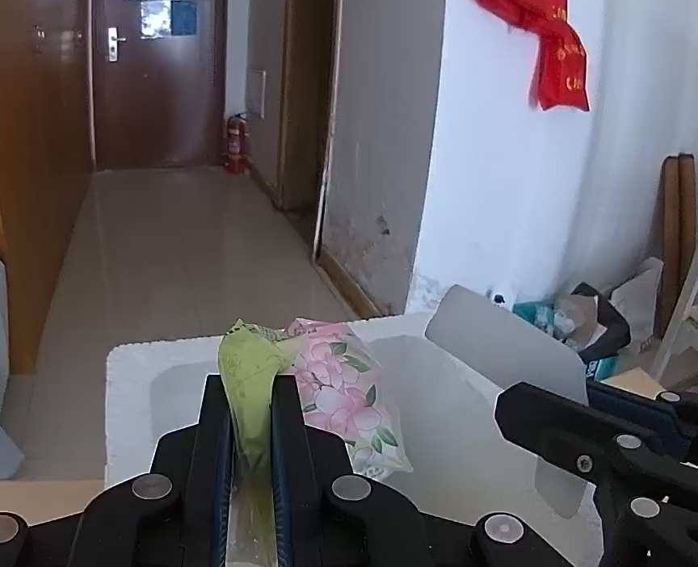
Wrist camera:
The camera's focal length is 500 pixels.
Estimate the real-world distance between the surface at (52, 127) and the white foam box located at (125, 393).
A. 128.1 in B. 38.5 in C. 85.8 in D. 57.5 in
C

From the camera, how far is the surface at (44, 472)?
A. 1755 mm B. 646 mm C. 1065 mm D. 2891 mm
C

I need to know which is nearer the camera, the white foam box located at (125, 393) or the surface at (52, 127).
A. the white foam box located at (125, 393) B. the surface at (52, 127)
A

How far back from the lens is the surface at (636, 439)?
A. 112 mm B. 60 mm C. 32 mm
A

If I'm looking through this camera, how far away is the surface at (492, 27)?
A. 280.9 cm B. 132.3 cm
B

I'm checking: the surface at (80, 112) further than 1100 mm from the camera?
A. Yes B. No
A

